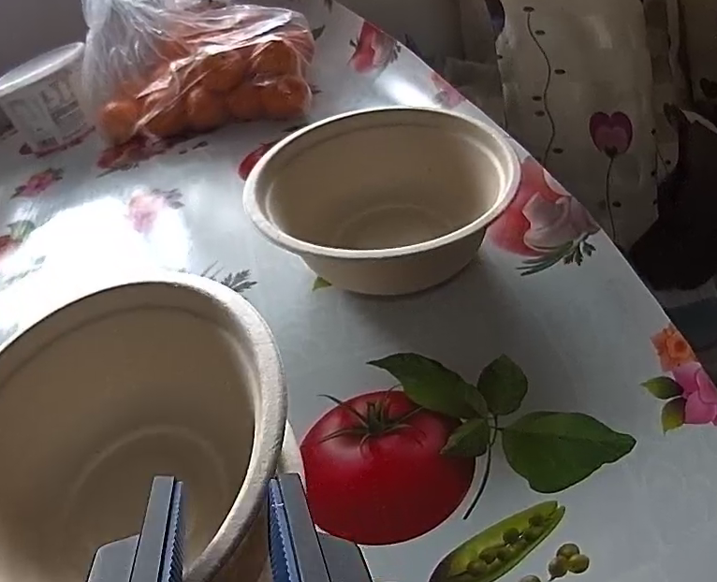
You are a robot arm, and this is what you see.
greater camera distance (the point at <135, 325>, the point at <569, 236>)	the point at <569, 236>
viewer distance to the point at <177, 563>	0.089 meters
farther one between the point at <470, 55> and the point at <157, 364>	the point at <470, 55>
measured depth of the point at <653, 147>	0.468 meters
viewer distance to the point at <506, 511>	0.189 meters
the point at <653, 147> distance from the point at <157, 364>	0.472 meters
